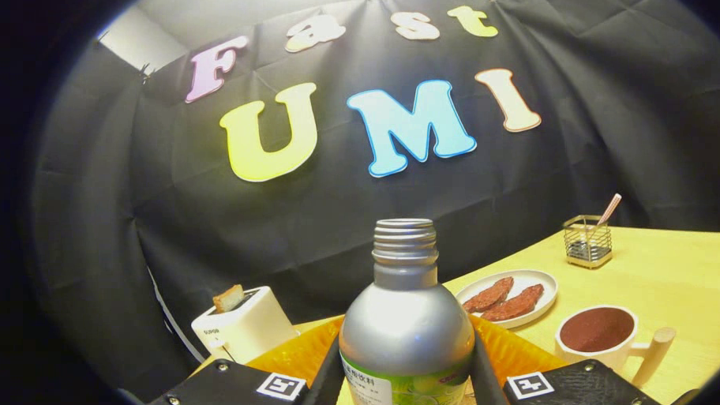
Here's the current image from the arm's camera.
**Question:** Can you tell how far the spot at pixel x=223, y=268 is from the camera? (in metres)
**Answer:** about 0.640 m

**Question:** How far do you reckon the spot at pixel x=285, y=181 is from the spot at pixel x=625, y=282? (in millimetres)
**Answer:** about 777 mm

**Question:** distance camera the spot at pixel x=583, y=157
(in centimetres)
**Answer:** about 66.2 cm

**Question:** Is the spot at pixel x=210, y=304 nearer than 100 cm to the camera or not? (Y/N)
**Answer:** Y

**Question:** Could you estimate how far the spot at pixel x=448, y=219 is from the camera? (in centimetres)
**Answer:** about 64.0 cm

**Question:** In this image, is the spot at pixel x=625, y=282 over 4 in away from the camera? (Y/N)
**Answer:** Y

